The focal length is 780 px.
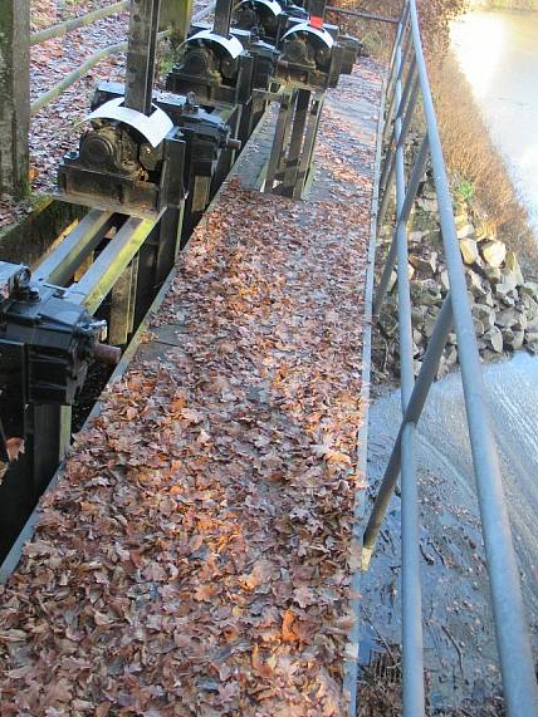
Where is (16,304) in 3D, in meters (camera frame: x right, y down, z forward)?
(-0.78, -0.17, 2.41)

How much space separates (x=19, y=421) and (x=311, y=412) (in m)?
1.69

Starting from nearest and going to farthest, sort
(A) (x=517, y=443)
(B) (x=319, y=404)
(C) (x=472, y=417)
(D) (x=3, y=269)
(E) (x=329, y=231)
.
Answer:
(C) (x=472, y=417), (D) (x=3, y=269), (B) (x=319, y=404), (E) (x=329, y=231), (A) (x=517, y=443)

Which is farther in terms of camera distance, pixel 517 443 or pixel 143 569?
pixel 517 443

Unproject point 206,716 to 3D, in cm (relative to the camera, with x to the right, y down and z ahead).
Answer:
(-19, 110, 245)

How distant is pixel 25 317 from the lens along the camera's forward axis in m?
2.38

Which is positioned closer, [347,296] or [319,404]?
[319,404]

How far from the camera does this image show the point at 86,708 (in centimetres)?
240

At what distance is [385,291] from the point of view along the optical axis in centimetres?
475

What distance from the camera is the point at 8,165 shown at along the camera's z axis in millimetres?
4359

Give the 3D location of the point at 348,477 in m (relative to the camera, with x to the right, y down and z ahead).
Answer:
(0.35, 0.52, 3.45)

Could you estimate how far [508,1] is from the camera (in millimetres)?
32915

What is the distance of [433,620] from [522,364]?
597 centimetres

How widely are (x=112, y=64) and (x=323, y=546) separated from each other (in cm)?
611

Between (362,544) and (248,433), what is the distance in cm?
83

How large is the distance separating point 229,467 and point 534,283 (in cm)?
1026

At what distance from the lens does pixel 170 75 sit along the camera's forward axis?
5255 mm

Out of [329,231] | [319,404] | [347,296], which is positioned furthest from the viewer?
[329,231]

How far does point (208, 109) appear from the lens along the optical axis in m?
5.24

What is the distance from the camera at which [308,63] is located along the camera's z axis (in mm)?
6115

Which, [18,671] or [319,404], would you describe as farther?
[319,404]

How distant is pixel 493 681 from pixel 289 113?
4.84 metres

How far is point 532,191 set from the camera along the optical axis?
16.0 meters
